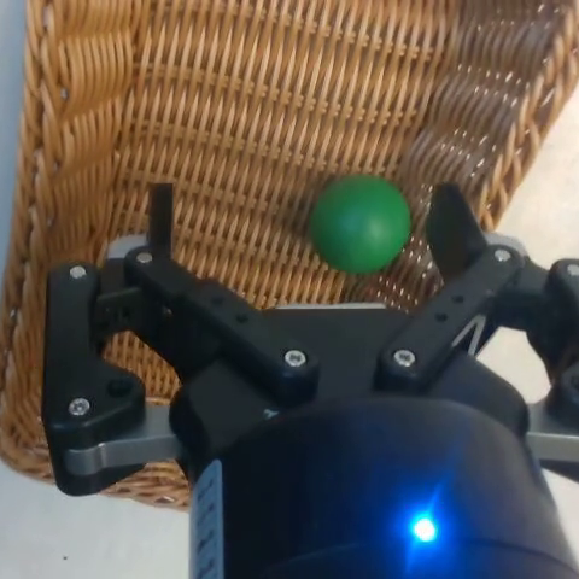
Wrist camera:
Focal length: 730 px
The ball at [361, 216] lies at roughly 12.1 inches from the camera.
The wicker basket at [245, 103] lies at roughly 12.4 inches from the camera.
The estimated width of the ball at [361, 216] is 1.7 inches.
